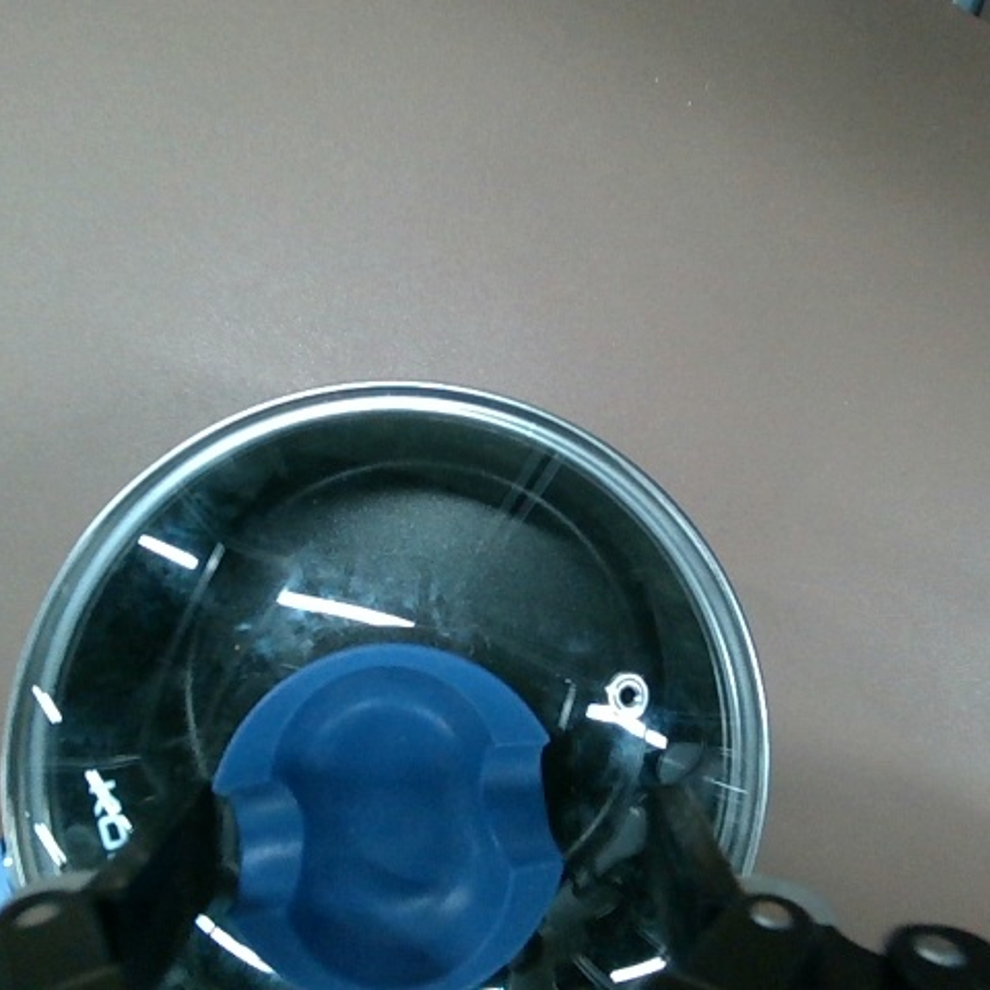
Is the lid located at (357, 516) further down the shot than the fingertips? No.
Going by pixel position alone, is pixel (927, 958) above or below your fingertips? Pixel (927, 958) appears below the fingertips in the frame.
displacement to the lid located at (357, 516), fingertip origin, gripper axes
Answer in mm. Should be 29 mm left, 51 mm up and 85 mm forward.
